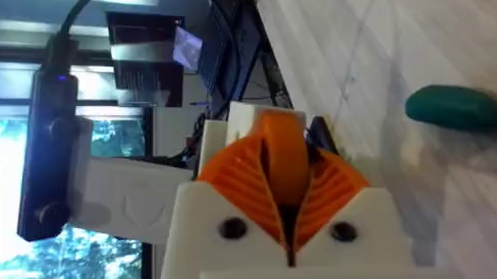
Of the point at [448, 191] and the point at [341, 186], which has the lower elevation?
point at [448, 191]
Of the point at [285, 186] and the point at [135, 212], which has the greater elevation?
point at [135, 212]
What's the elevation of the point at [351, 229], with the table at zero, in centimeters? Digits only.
16.4
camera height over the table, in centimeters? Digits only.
21.8
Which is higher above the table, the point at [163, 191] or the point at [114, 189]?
point at [114, 189]
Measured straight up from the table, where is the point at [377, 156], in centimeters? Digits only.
0.0
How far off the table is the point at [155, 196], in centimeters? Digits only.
21.9
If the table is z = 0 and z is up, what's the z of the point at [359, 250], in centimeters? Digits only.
16.6
